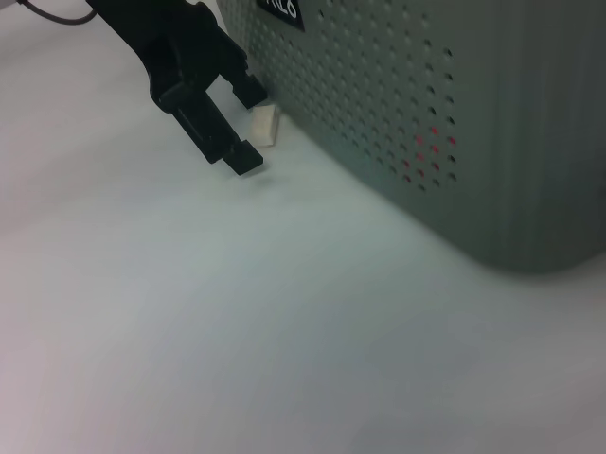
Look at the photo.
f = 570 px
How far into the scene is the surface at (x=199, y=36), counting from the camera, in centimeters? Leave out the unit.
32.7

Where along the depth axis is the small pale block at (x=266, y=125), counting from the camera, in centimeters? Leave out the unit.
38.9

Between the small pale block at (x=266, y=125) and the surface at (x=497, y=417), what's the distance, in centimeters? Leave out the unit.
23.6

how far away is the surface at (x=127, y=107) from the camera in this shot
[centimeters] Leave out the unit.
46.0

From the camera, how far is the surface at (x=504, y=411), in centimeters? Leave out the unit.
24.3

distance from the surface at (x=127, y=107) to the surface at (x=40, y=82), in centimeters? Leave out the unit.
11.6

